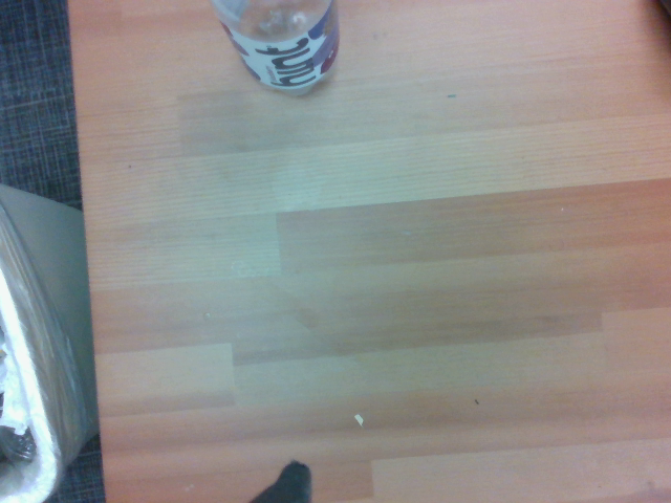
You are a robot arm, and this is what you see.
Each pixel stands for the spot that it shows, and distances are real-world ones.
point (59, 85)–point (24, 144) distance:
97 mm.
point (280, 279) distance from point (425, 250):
100 mm.
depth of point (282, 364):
430 mm.
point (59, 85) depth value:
912 mm.
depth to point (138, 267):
435 mm.
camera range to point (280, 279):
432 mm.
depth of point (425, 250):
432 mm.
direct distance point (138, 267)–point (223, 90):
135 mm.
